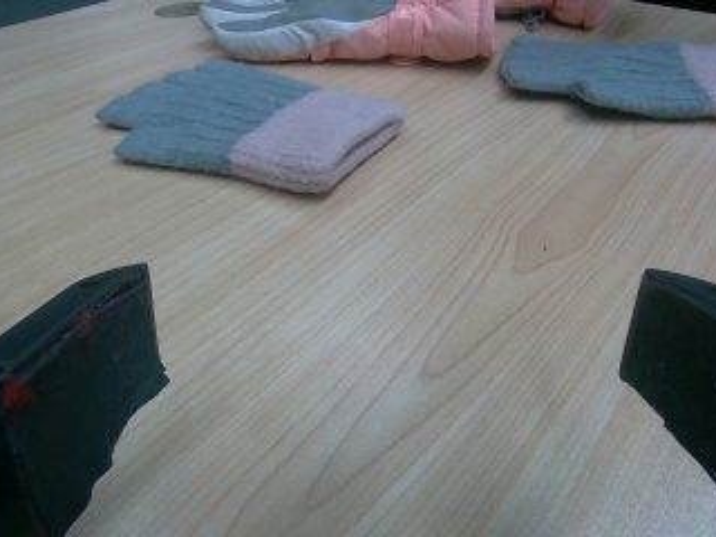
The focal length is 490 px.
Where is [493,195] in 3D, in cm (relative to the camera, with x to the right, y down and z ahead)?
(5.9, -3.2, 21.5)

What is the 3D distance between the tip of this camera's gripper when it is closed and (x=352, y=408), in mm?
42

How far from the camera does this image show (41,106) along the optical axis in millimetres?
289

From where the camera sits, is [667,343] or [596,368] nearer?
[667,343]

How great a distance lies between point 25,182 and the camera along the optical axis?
227 mm

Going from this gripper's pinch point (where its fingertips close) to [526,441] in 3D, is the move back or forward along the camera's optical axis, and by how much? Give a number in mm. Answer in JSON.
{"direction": "forward", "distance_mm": 18}

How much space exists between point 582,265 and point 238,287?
12.7cm

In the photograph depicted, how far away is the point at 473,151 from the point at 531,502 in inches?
6.67

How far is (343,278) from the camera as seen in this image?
178 mm

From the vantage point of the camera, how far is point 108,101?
0.291 meters

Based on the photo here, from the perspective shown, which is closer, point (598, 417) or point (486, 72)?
point (598, 417)

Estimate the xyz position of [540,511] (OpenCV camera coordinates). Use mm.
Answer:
(44, 59, 119)

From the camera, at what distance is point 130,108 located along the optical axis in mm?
264

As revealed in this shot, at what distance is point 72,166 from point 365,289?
169 mm

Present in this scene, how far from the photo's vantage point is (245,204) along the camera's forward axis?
8.32 inches

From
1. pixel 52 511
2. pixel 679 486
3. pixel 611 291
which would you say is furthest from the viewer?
pixel 611 291

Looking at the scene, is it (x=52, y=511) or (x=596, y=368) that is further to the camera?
(x=596, y=368)

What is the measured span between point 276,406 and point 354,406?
2.3 centimetres

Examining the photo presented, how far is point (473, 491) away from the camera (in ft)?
0.400

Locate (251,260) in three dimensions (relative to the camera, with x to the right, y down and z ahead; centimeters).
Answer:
(-4.1, -0.3, 18.5)

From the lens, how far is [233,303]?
0.555 ft

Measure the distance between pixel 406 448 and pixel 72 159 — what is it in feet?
0.719

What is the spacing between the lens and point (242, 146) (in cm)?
22.4

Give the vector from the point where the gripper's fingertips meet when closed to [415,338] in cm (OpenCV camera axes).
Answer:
(1.2, 1.5, 4.4)

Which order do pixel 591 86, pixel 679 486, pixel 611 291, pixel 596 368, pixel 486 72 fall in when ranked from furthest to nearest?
pixel 486 72 → pixel 591 86 → pixel 611 291 → pixel 596 368 → pixel 679 486

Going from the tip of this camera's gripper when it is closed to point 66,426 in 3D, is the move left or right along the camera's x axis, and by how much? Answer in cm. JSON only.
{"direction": "left", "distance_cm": 4.8}

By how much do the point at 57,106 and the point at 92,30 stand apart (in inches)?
5.91
